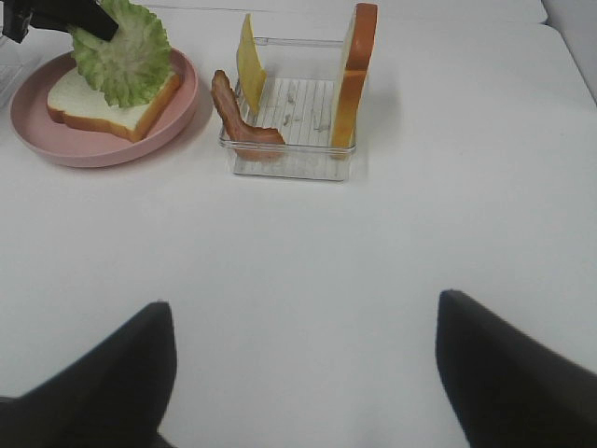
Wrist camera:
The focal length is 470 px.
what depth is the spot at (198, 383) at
34.8 centimeters
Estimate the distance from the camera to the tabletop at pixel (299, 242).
42.7 centimeters
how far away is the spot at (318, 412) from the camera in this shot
33.3 centimeters
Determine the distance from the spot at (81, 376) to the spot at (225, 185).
39.7 centimeters
